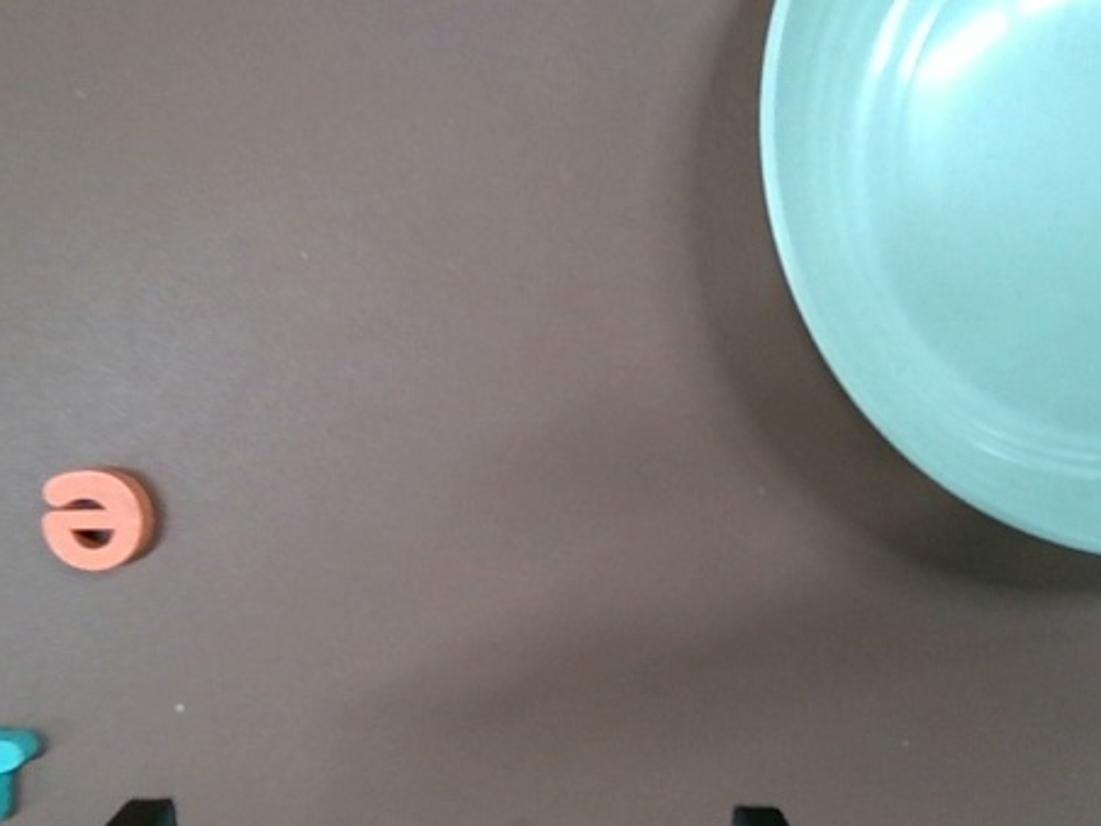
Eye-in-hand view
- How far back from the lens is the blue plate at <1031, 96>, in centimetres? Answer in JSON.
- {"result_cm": 22.6}
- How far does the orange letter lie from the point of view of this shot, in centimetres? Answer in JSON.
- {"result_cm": 23.4}
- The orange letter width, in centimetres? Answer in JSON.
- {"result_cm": 2.7}
